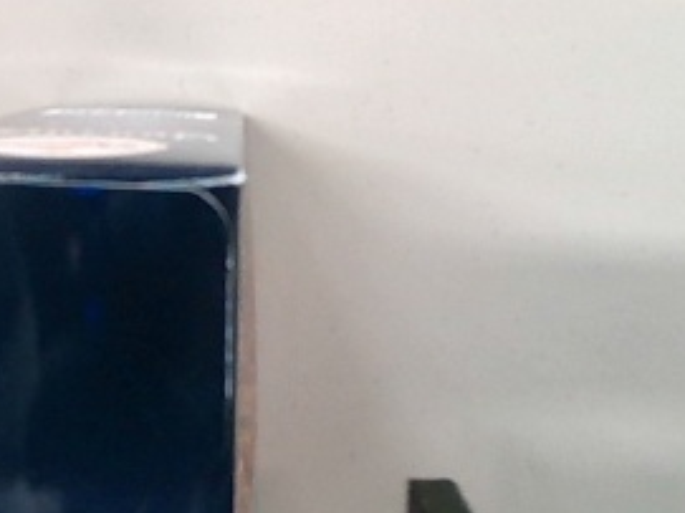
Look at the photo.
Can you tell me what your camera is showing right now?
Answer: A dark blue box with a greyish top stands at the left against a plain pale surface, with a small dark shape poking in at the bottom edge.
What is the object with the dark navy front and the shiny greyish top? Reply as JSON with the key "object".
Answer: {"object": "box"}
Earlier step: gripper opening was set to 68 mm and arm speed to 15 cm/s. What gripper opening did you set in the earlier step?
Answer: 68 mm
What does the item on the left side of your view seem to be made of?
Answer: It seems to be made of glossy printed cardboard.
From the camera's point of view, is the spot at (607, 274) more than 10 centimeters away? (yes/no)
Answer: Yes
